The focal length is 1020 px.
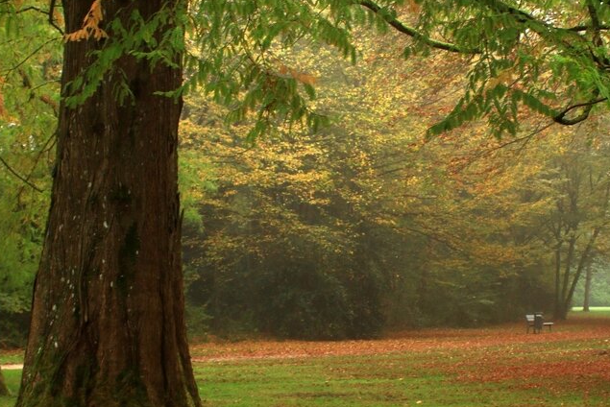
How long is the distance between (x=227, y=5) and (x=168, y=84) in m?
2.00

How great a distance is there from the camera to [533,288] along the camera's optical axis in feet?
168

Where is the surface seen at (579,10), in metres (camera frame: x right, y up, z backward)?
(2.43, 1.71, -8.93)

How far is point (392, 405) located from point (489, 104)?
10.1 metres

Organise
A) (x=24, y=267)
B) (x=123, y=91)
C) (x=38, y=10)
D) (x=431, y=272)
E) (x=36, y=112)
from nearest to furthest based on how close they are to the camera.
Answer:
(x=123, y=91) → (x=38, y=10) → (x=36, y=112) → (x=24, y=267) → (x=431, y=272)

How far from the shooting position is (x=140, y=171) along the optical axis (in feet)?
29.0

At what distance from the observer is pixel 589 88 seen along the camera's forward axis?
7439mm

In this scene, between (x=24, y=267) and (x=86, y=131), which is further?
(x=24, y=267)

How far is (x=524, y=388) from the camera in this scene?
808 inches

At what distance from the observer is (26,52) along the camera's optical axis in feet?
49.7

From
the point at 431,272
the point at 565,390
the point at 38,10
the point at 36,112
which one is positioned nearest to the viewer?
the point at 38,10

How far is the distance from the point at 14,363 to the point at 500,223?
70.0 feet

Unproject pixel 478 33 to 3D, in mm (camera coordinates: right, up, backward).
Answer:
(1436, 1405, -8392)

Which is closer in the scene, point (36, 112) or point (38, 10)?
point (38, 10)

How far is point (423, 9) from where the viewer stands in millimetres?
8941

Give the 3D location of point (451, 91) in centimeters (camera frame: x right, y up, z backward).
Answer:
(522, 397, -3609)

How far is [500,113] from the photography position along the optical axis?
8.00 metres

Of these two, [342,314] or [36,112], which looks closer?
[36,112]

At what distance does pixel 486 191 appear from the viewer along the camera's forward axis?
36.7m

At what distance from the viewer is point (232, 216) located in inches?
1439

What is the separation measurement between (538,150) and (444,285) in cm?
861

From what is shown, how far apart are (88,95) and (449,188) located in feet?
108

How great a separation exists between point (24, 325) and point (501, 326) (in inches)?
913
